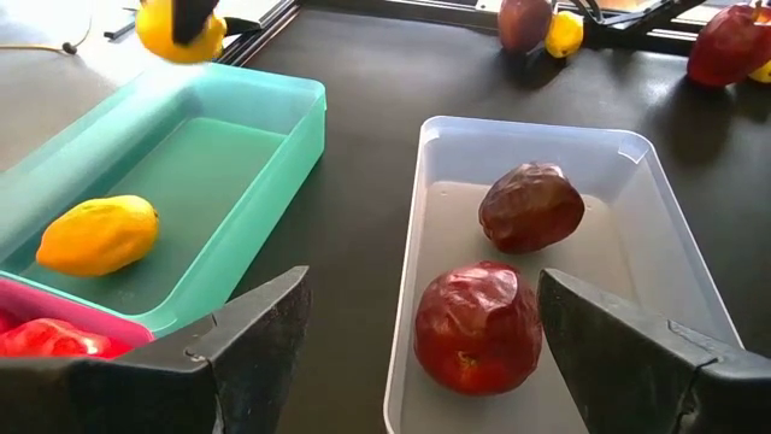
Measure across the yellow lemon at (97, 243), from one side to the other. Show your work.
True size ≈ 5.4 cm
Edge pixels: (92, 200), (102, 274)
Apparent size = √((102 - 92)² + (274 - 200)²) = 75 px
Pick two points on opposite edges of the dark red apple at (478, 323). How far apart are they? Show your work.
True size ≈ 7.0 cm
Edge pixels: (478, 263), (478, 394)
Apparent size = 394 - 263 = 131 px
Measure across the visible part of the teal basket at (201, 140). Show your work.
True size ≈ 19.8 cm
Edge pixels: (53, 138), (276, 224)
Apparent size = √((276 - 53)² + (224 - 138)²) = 239 px
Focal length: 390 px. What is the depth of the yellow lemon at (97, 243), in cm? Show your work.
Depth = focal length · true size / apparent size = 390 · 5.4 / 75 = 28.1 cm
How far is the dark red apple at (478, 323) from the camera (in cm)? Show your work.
Depth = focal length · true size / apparent size = 390 · 7.0 / 131 = 20.8 cm
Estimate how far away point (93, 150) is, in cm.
34.6
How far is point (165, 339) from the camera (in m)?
0.067
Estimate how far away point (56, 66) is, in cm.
199.4
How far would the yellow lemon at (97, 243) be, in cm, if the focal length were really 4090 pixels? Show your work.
Depth = focal length · true size / apparent size = 4090 · 5.4 / 75 = 294.5 cm
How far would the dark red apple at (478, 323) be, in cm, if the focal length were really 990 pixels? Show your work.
Depth = focal length · true size / apparent size = 990 · 7.0 / 131 = 52.9 cm
